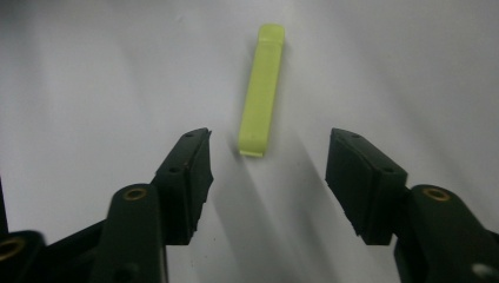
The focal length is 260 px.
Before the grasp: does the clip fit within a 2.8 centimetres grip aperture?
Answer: yes
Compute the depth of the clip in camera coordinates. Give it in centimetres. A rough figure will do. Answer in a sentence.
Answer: The camera is 12 centimetres from the clip.
